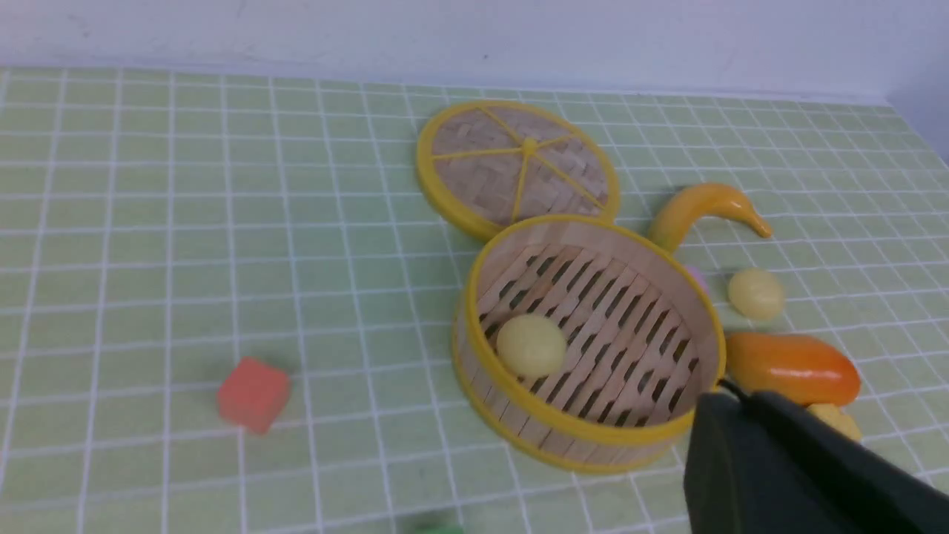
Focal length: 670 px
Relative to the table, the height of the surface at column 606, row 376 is 2.7 cm.
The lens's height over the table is 47.2 cm.
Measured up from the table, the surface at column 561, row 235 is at 4.7 cm.
